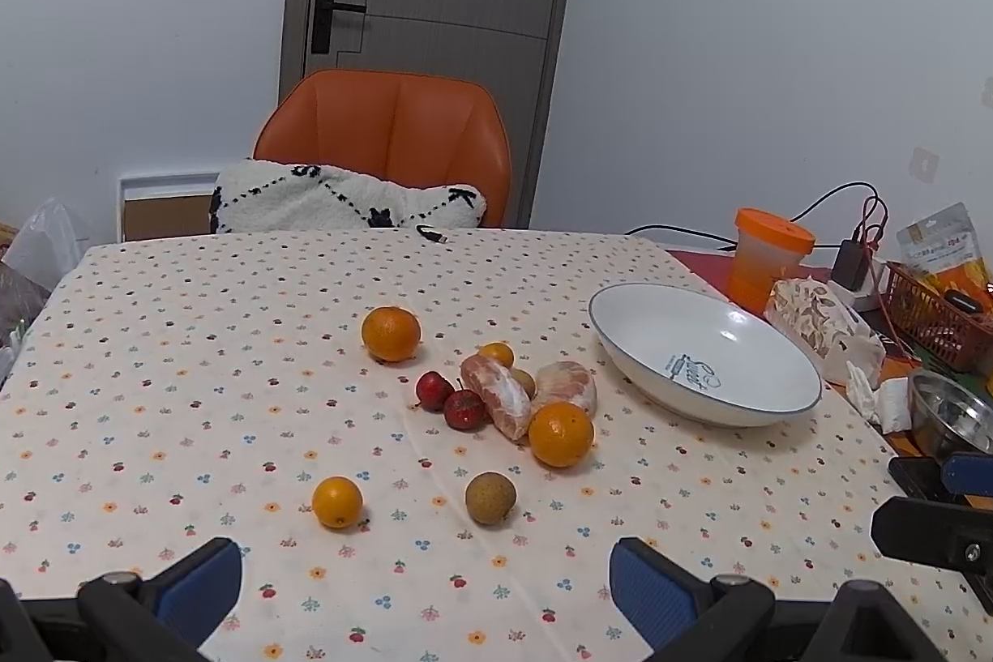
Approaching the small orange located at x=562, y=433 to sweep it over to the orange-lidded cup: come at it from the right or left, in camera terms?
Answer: Left
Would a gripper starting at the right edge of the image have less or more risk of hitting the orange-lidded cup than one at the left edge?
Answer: More
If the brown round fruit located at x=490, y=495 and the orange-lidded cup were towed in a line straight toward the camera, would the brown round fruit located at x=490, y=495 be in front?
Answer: Yes
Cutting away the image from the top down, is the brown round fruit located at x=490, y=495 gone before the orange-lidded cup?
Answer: No
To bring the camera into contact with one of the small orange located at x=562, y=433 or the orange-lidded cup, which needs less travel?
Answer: The small orange
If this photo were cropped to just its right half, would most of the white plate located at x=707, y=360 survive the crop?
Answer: Yes
